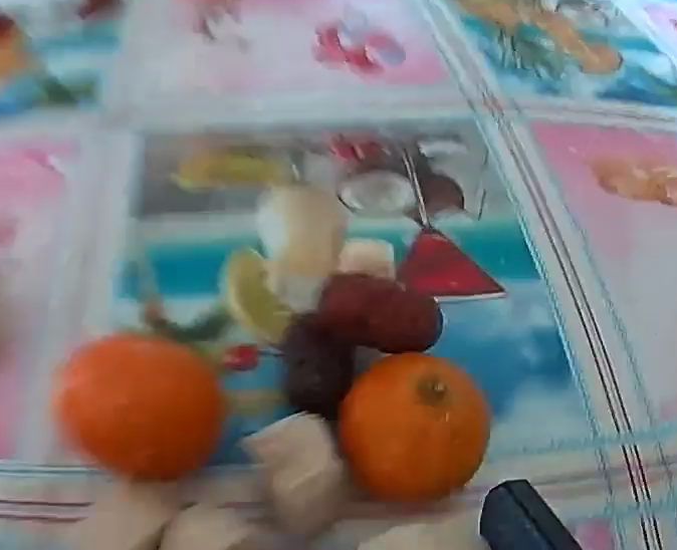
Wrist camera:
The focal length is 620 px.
So how far away from us is the patterned tablecloth @ (676, 274) in this picture, in centimetres? -> about 18.3 centimeters
What depth would a depth sensor at the camera report for the point at (334, 27), in centimetres? -> about 27.1 centimeters
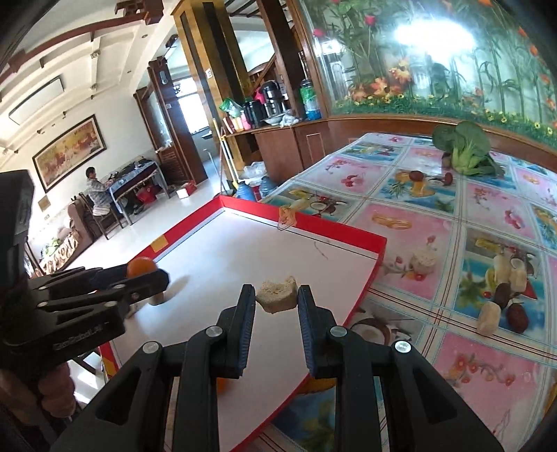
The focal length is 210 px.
So how far away from us is the pale tan chunk @ (277, 297) in this picture, in centimetres? -> about 11.7 centimeters
What depth would a depth sensor at the camera report for the point at (181, 155), in centimetres? -> about 318.0 centimeters
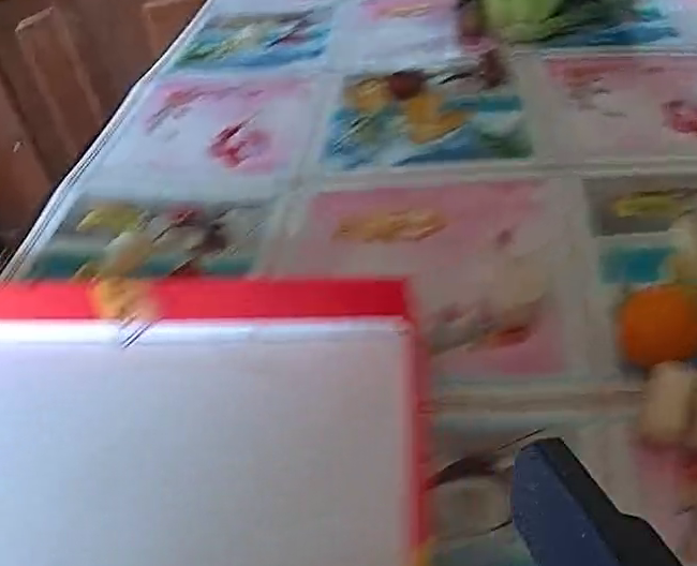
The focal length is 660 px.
So how far away from us is the point at (485, 562) in this picture, in centimetres? -> about 19.3 centimeters
What depth would a depth sensor at the camera report for the point at (671, 560), in centimetres? -> about 7.6 centimeters
